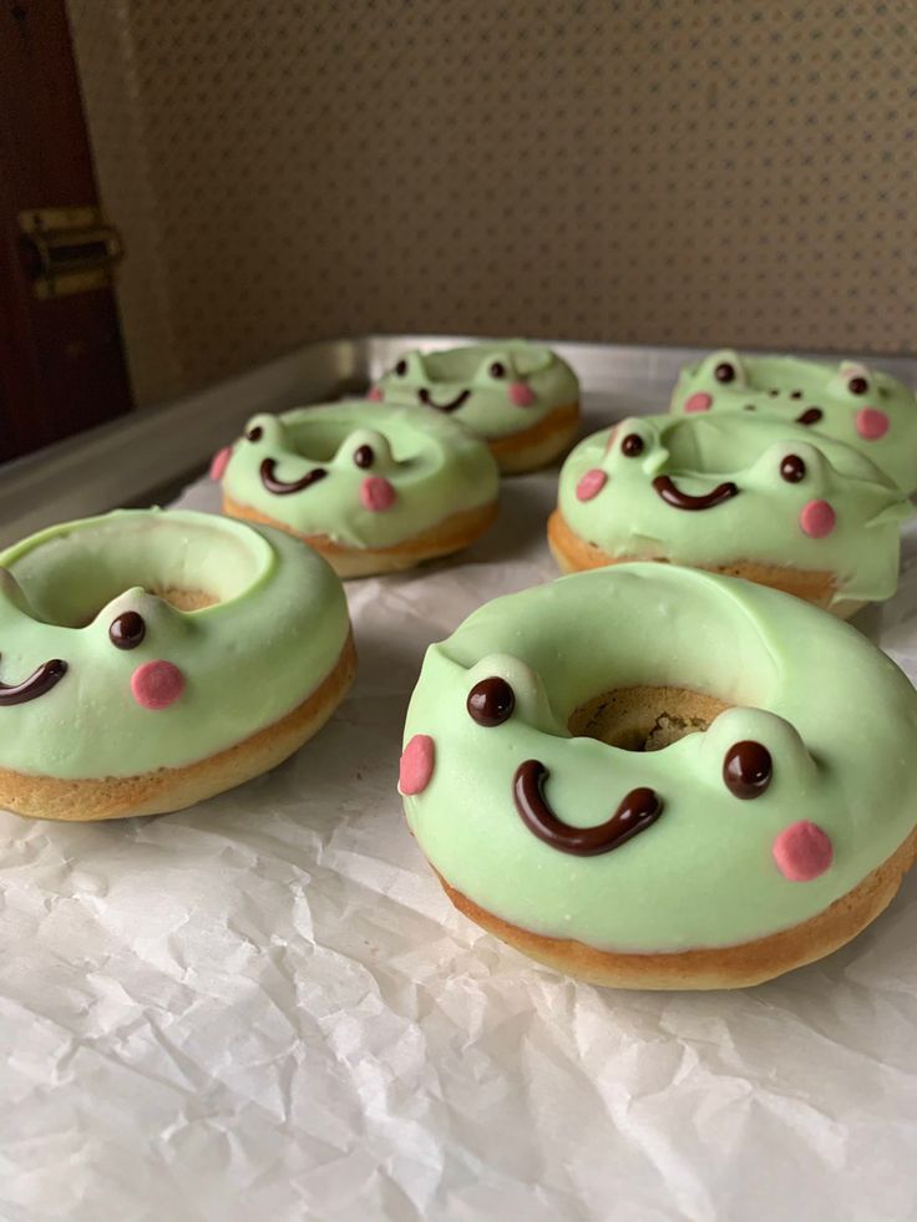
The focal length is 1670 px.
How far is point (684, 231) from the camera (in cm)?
58.7
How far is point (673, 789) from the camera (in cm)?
31.2
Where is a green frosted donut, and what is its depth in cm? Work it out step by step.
Pixel: (359, 475)
Opposite edges: (212, 467), (498, 480)
Span in the image = √((498 - 212)² + (480 - 467)²) = 286 px
Physical span ≈ 8.0 cm
Depth = focal length × physical span / span in the image = 1670 × 8.0 / 286 = 46.7 cm
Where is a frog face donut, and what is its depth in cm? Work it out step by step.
Pixel: (733, 506)
Opposite edges: (561, 481), (897, 531)
Span in the image = √((897 - 561)² + (531 - 481)²) = 340 px
Physical span ≈ 8.5 cm
Depth = focal length × physical span / span in the image = 1670 × 8.5 / 340 = 41.8 cm
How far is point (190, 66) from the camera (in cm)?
61.7
